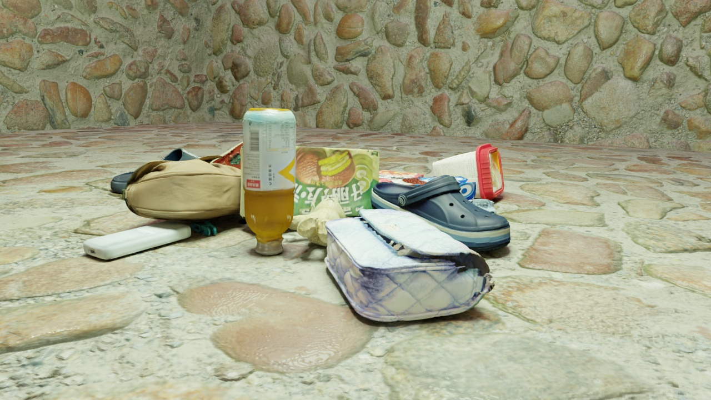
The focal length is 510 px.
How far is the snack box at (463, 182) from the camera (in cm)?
96.5
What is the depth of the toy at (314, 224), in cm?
71.1
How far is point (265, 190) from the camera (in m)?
0.631
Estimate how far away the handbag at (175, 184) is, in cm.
79.7
